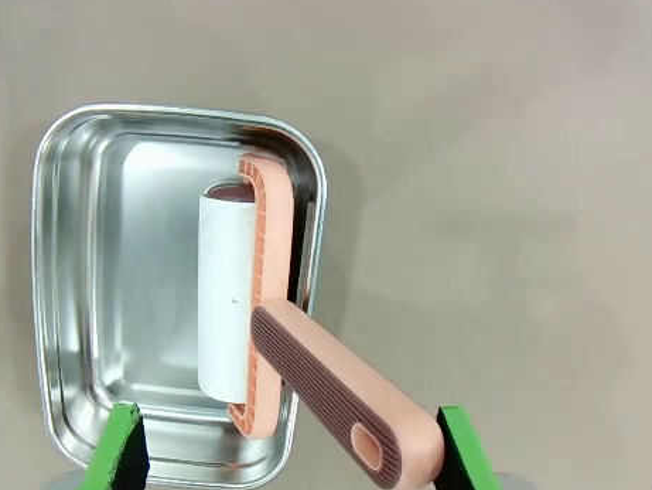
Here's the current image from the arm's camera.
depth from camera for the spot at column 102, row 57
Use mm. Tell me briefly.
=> About 242 mm.
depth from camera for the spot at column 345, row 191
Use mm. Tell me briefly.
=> About 271 mm.
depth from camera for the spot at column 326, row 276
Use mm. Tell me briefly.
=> About 280 mm.
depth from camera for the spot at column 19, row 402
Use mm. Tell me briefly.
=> About 279 mm.
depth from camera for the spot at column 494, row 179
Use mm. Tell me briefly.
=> About 277 mm.
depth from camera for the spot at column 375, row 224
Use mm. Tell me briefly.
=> About 277 mm.
